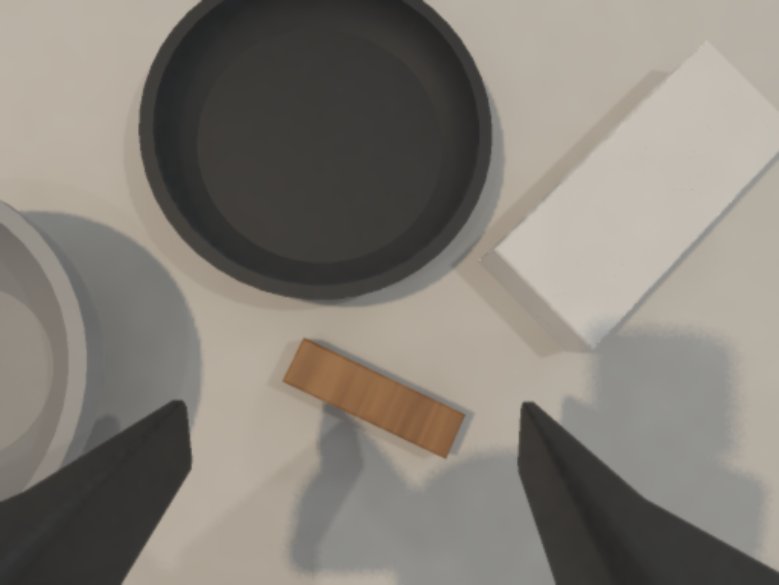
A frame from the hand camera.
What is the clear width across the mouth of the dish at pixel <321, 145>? Roughly 10 cm.
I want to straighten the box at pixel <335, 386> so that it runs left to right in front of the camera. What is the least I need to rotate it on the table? Roughly 25°.
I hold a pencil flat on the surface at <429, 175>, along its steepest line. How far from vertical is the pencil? Roughly 89°.
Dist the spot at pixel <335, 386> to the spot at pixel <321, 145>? Roughly 8 cm.
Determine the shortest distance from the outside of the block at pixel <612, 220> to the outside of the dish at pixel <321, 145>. Roughly 1 cm.
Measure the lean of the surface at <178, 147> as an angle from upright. Roughly 47°.
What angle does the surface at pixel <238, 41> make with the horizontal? Roughly 36°.
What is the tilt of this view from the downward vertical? Roughly 9°.
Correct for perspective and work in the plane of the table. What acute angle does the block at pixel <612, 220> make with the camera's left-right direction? Roughly 44°.
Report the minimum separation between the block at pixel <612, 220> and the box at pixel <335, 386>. Roughly 4 cm.
